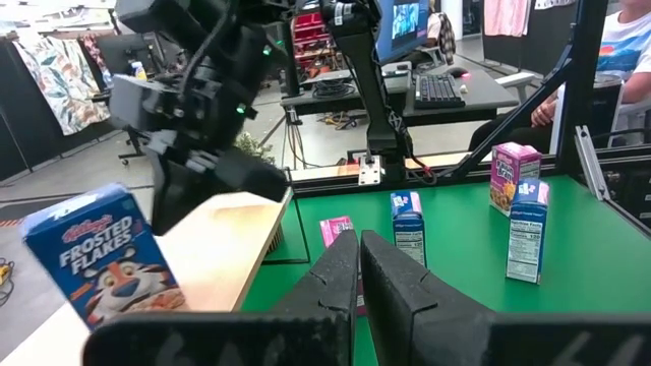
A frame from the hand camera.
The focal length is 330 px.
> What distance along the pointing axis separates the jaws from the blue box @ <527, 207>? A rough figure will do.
About 11 in, forward only.
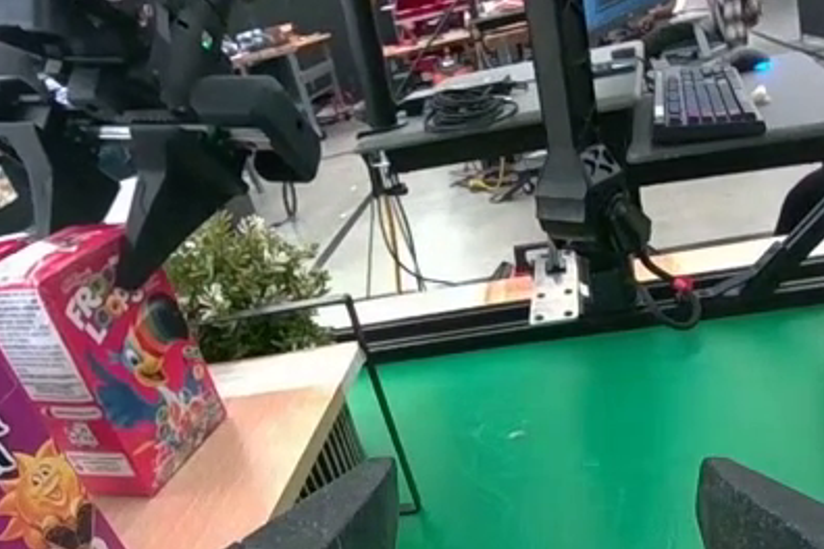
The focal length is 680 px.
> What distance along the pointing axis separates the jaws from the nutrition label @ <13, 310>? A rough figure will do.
About 7 in, forward only.
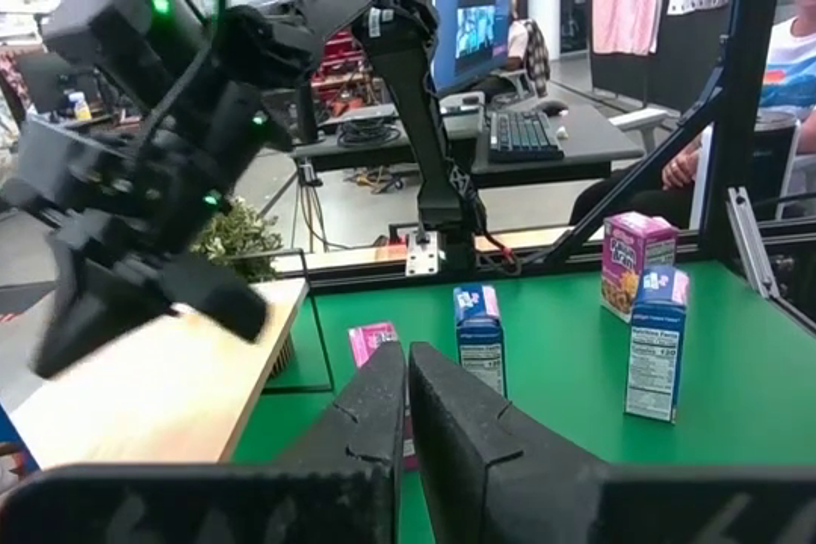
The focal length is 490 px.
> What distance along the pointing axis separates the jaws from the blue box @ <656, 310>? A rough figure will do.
About 11 in, forward only.
